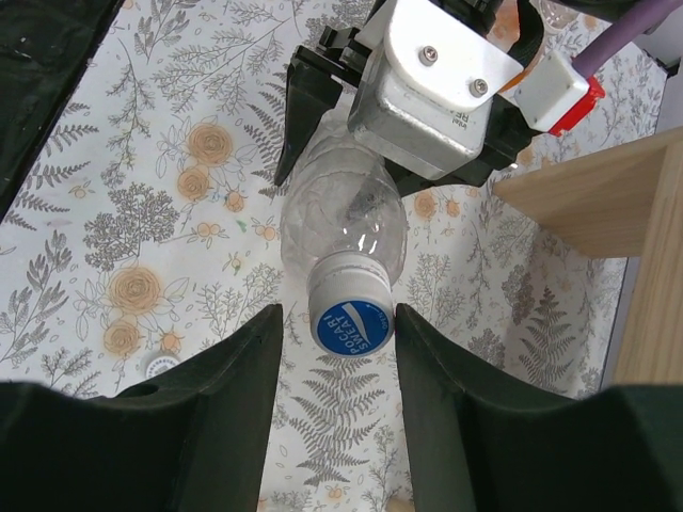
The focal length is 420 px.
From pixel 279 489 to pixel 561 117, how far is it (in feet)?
1.298

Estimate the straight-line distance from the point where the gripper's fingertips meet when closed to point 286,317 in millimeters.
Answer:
267

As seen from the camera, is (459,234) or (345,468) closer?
(345,468)

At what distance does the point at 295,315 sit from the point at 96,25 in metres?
0.310

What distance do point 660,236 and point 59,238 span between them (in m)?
0.468

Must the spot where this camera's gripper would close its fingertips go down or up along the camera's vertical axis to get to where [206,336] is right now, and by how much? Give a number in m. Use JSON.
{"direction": "down", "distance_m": 0.049}

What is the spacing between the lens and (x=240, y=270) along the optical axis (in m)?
0.393

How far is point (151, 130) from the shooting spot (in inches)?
14.48

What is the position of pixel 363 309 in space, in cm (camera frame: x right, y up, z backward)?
(0.7, -1.7, -14.2)

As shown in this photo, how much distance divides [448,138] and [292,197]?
81 mm

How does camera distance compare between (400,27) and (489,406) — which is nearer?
(489,406)

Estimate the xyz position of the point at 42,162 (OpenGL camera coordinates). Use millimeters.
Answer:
(-242, 79, -334)

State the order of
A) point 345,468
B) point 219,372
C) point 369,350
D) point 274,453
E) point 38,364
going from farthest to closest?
point 345,468 → point 274,453 → point 38,364 → point 369,350 → point 219,372

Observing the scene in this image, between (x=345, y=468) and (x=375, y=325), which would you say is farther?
(x=345, y=468)

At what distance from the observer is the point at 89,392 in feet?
1.112

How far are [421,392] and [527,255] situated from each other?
0.495 meters

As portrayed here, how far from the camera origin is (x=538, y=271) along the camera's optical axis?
0.545 m

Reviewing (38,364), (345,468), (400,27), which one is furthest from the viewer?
(345,468)

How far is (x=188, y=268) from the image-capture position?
0.375 metres

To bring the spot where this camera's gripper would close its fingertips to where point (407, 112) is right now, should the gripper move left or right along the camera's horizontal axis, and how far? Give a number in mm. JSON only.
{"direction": "right", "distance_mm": 21}

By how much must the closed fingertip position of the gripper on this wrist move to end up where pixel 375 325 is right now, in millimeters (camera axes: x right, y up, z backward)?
(13, -3, 4)

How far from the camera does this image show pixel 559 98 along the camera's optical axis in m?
0.123

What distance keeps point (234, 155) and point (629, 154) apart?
355 mm

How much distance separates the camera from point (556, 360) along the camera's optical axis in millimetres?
550

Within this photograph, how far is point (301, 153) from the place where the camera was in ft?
0.797

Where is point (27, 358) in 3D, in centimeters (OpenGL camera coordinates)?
(-24.6, -7.7, -32.4)

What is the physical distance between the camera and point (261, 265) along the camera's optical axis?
40.1 centimetres
